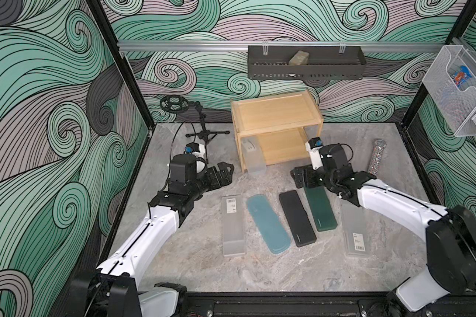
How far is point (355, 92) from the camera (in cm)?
115.3
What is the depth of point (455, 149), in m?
0.961
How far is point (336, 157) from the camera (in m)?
0.682
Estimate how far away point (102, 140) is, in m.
0.920
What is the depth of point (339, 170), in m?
0.687
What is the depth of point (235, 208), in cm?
93.7
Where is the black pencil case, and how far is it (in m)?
(303, 232), 0.882 m
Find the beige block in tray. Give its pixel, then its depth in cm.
(300, 58), 92.8 cm
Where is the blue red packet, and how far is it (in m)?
(461, 76), 0.851 m
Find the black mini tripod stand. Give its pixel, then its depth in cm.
(172, 103), 95.7 cm
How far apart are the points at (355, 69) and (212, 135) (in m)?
0.619
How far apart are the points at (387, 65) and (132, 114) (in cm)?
106.1
